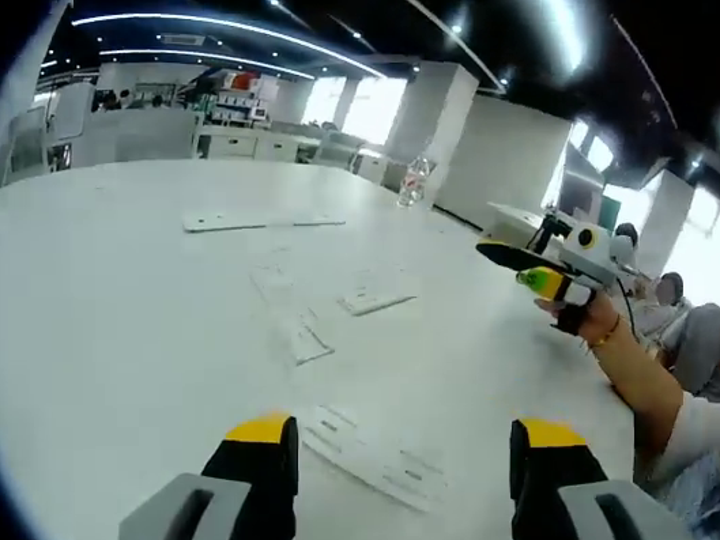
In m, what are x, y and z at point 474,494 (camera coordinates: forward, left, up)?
(0.132, -0.068, -0.144)

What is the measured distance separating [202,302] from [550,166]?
16.747ft

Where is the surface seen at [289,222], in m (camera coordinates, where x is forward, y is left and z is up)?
(0.466, 0.119, 0.079)

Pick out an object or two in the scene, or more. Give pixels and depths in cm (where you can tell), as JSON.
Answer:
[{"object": "flat socket holder cover", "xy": [379, 457], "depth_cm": 15.1}, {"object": "white table", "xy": [106, 317]}]

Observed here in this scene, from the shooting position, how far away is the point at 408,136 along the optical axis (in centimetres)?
415.2

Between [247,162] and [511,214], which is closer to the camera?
[247,162]

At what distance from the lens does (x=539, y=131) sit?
377.9 cm

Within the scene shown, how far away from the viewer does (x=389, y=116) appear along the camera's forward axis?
15.999 feet

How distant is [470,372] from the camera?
9.72 inches

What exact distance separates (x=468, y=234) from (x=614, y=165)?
1396mm

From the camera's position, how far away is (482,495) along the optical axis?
0.130 metres

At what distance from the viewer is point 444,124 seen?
3856 mm

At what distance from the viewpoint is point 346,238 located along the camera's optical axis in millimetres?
477

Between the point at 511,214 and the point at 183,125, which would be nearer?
the point at 183,125

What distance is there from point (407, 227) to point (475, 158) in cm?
483.3

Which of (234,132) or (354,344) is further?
(234,132)

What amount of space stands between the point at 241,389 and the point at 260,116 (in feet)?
16.856

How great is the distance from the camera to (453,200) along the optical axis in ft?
16.485
